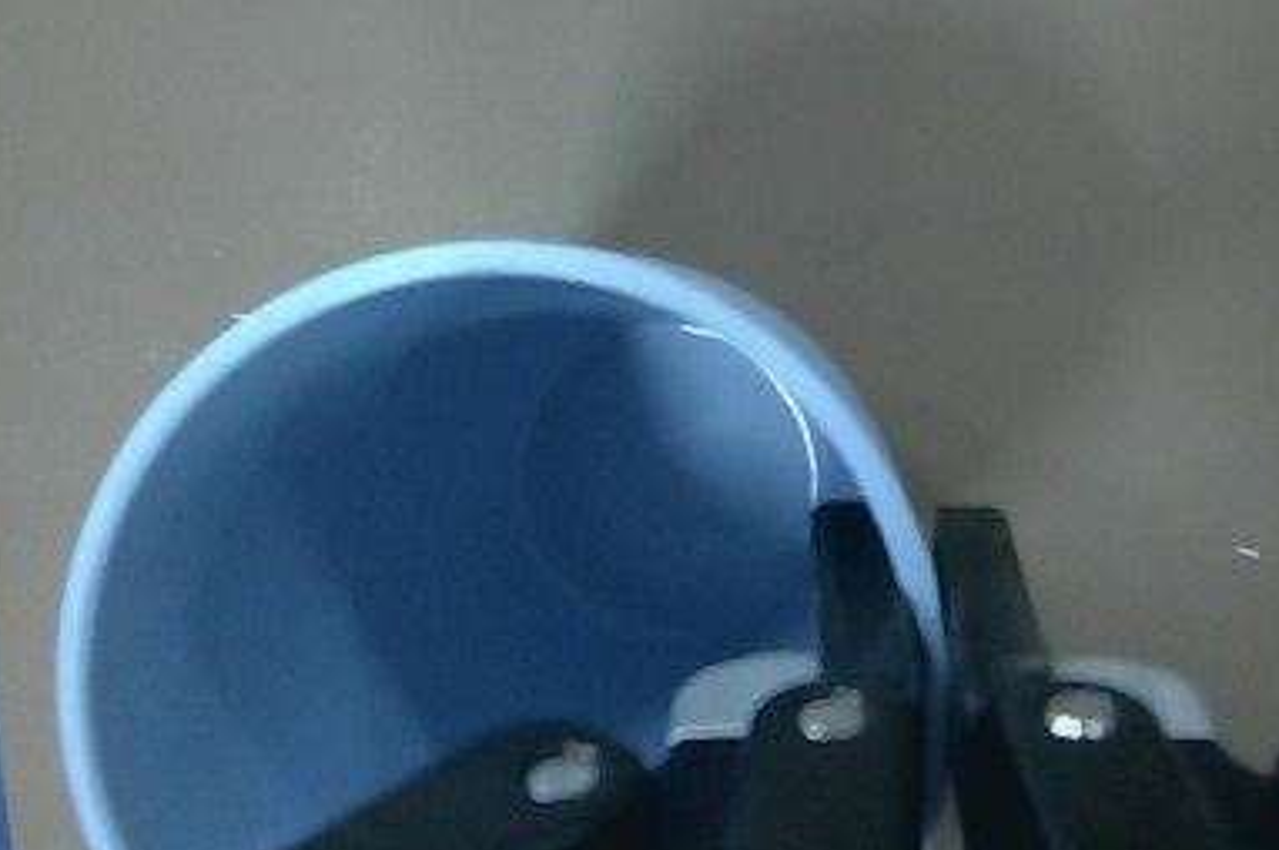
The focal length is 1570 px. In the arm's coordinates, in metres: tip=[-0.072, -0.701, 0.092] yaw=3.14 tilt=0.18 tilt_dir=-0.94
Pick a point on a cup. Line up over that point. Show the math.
Cup: at (477, 486)
Where the gripper would land: (917, 608)
Offset right in the picture ≈ -0.067 m
Offset up in the picture ≈ -0.001 m
Picture right, in the arm's axes = (cos(yaw), sin(yaw)) = (cos(3.14), sin(3.14)) = (-1.000, 0.002)
Picture up, in the arm's axes = (-sin(yaw), cos(yaw)) = (-0.002, -1.000)
Move = offset right × picture right + offset up × picture up = -0.067 × (-1.000, 0.002) + (-0.001) × (-0.002, -1.000) = (0.067, 0.001) m
New position = tip + move = (-0.072, -0.701) + (0.067, 0.001) = (-0.005, -0.700) m
Length of the move = √(0.067² + 0.001²) = 0.067 m
Lined up before the move (within 0.02 m)? 0.067 ≥ 0.02, so no
